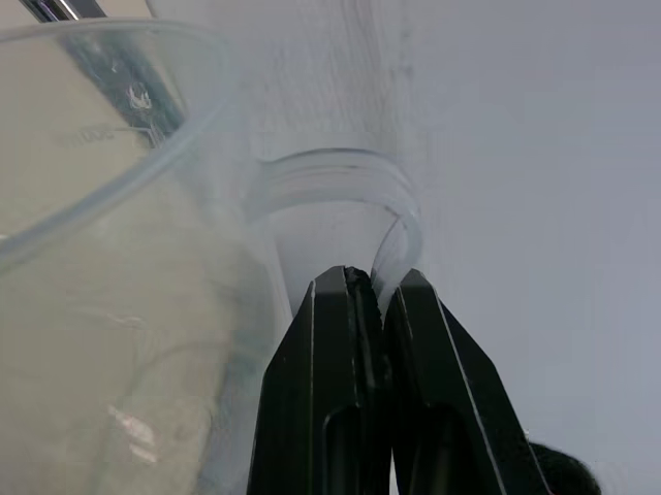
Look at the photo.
In the real scene, the spot at pixel (x=383, y=107) and the spot at pixel (x=355, y=105) are separated by 3.5 centimetres, point to point.
The distance from the camera to the spot at pixel (x=383, y=107) exceeds that to the spot at pixel (x=408, y=476) by 43.5 centimetres.
The spot at pixel (x=355, y=105) sits 50.5 centimetres from the camera.
Seen from the camera, of the spot at pixel (x=364, y=134) and the spot at pixel (x=370, y=323) the further one is the spot at pixel (x=364, y=134).
